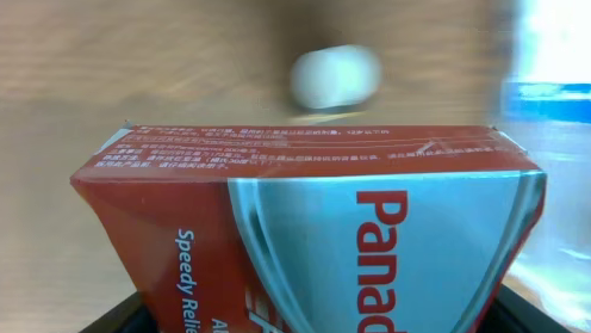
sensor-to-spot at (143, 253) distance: 69 mm
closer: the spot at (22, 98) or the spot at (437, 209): The spot at (437, 209)
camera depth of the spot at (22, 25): 318 mm
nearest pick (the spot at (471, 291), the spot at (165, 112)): The spot at (471, 291)
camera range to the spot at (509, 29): 316 mm
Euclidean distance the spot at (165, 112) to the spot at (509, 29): 297 mm
